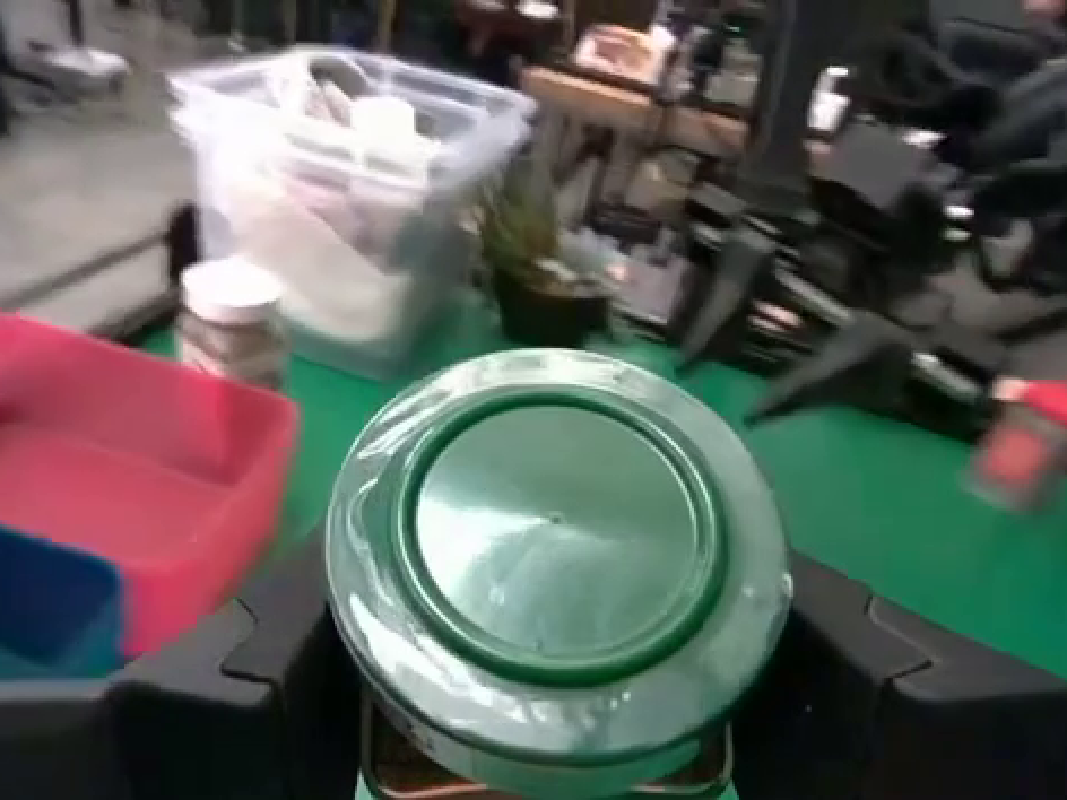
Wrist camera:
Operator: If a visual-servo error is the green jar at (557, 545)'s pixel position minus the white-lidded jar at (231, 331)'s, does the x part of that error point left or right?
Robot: Right.
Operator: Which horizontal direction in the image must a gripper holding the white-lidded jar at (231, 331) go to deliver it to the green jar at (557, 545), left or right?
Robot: Right.
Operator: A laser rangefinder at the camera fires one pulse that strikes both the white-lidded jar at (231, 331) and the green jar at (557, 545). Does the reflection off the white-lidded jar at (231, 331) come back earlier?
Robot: No.
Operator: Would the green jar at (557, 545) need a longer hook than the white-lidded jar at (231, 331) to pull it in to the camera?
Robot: No.
